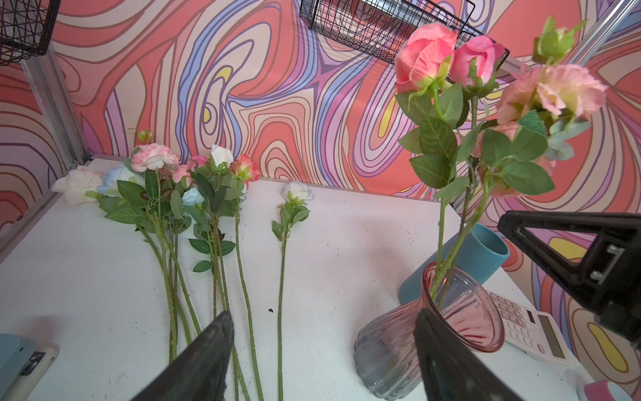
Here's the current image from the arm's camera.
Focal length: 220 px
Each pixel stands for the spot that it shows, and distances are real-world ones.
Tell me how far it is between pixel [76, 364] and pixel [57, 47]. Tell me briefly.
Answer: That's roughly 49.8 centimetres.
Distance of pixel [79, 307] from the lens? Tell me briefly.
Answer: Approximately 31.4 centimetres.
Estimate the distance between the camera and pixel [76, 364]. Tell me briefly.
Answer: Approximately 27.5 centimetres.
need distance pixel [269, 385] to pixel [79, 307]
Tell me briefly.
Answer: I get 28.6 centimetres.
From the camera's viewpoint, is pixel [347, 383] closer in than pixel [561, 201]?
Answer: Yes.
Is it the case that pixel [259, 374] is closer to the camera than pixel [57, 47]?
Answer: Yes.
